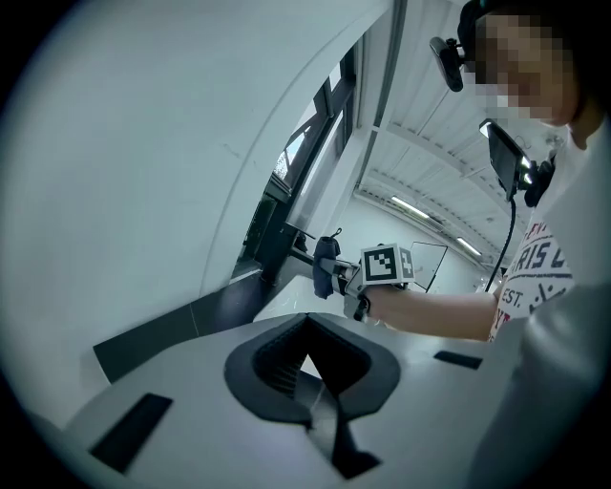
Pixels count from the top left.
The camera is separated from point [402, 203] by 134in.
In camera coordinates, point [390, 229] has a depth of 161in.
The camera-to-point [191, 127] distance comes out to 5in.
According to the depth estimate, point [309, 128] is 38in from the camera.
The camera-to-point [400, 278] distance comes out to 8in.
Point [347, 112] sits 55in from the camera.
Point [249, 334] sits 3in from the camera.
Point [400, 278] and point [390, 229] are 182in apart.
